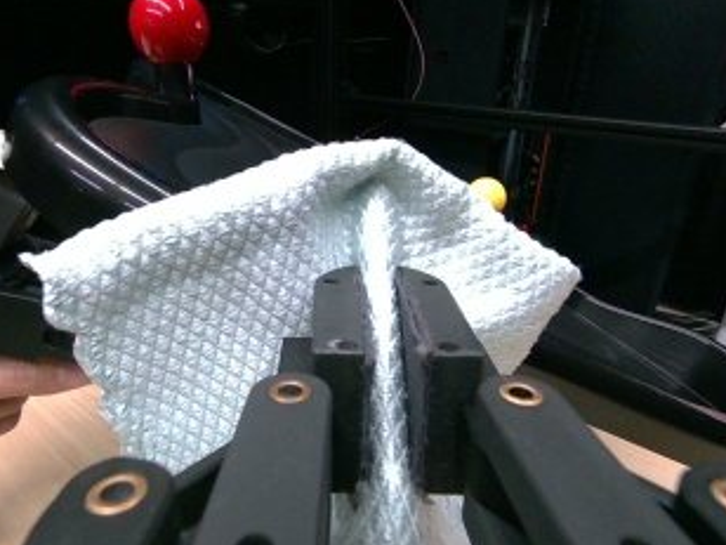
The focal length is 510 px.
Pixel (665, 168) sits 1.34 m from the camera.
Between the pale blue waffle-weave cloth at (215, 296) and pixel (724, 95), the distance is 1.44 m.
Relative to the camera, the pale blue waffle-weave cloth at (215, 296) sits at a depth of 0.10 m.
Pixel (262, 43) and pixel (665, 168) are 1.05 m apart.
